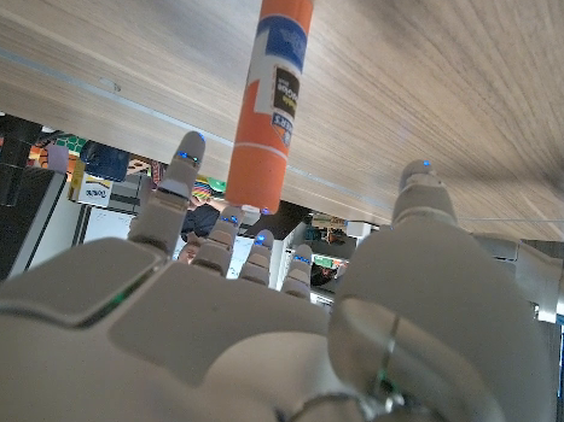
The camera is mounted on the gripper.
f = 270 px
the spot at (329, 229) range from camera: 208.2 centimeters
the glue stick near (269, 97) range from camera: 12.9 centimeters
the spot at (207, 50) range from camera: 20.4 centimeters
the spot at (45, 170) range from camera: 71.7 centimeters
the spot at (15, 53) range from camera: 28.3 centimeters
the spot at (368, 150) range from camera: 30.2 centimeters
